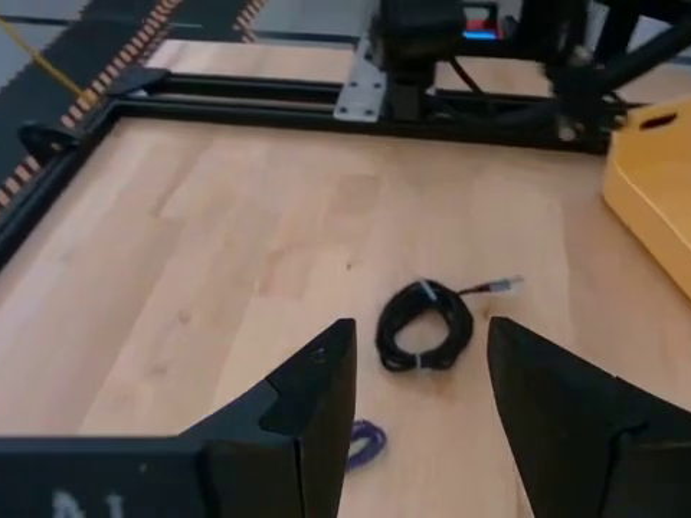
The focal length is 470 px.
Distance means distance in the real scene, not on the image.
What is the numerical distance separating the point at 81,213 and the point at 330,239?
27.0cm

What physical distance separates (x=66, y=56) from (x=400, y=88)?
250.6 centimetres

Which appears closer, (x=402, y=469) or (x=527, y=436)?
(x=527, y=436)

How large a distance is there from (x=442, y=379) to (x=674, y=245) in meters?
0.23

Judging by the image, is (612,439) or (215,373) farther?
(215,373)

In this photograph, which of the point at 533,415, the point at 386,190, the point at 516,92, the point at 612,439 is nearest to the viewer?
the point at 612,439

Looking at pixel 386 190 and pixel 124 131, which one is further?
pixel 124 131

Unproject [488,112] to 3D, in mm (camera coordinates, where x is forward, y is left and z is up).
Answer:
(526, -165, 168)

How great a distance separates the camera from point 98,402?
38.1 centimetres

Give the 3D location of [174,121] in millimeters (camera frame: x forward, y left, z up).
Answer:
(596, 211, 171)

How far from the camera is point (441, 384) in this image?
14.22 inches

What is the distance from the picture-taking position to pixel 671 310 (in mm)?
378

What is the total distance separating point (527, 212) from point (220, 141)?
35.9 cm

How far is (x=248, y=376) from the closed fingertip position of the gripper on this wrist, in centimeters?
30.0

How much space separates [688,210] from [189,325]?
0.49 m

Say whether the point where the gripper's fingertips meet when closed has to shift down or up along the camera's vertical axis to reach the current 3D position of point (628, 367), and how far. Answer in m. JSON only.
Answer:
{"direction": "down", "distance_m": 0.066}

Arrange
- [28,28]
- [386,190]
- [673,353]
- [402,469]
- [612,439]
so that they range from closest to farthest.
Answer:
1. [612,439]
2. [402,469]
3. [673,353]
4. [386,190]
5. [28,28]

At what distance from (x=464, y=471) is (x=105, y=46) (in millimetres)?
2750

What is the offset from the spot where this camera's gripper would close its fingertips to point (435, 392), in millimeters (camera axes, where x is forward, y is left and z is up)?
(250, -53, -84)

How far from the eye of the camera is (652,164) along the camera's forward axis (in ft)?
1.50

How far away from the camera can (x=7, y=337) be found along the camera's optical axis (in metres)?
0.43

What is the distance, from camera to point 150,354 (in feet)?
1.32

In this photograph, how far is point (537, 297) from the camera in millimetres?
399

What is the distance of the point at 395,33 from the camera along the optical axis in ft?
1.47

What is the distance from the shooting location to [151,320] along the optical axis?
42.3 cm

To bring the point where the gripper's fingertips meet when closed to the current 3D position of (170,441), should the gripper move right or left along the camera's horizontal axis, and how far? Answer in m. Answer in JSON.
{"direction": "left", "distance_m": 0.031}

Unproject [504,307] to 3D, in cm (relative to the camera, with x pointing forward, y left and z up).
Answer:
(39.6, -13.9, -4.2)
